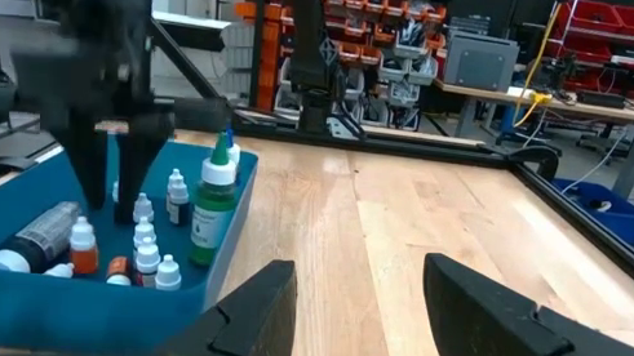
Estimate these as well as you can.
Camera's view: is rightward or leftward the way to push the taller green bottle seen at (217, 200) so it ends up touching the tiny orange bottle seen at (81, 240)?

Leftward

If every pixel's x is replaced by the image width minus x, which side of the tiny orange bottle seen at (81, 240) does the taller green bottle seen at (217, 200) land on, left or right?

Left

